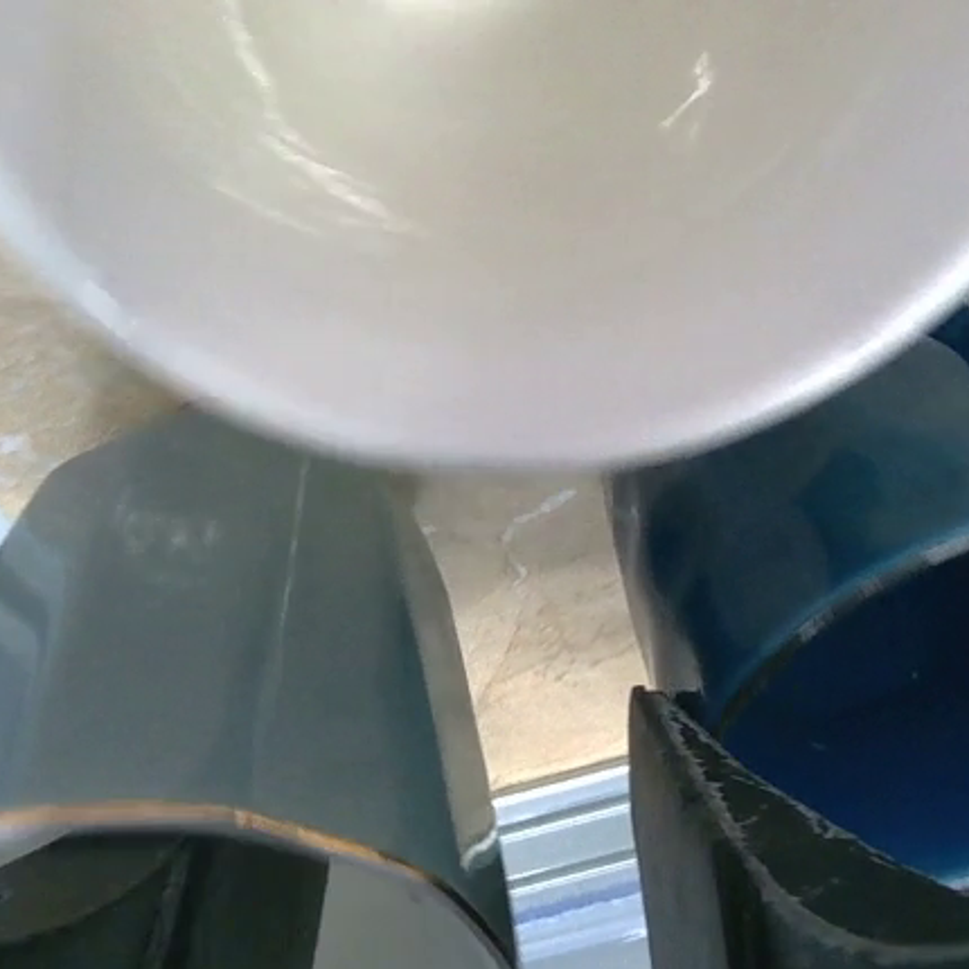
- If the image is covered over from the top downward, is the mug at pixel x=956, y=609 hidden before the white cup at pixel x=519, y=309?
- No
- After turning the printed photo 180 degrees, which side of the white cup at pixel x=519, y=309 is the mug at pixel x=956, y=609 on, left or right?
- Left
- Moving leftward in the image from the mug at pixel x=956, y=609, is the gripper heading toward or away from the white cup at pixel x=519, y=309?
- Toward
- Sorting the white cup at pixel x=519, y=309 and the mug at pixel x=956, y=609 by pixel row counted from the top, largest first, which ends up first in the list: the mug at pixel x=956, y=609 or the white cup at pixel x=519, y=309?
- The mug
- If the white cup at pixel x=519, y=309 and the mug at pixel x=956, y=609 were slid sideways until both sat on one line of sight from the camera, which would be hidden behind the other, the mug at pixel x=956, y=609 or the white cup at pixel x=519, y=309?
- The mug
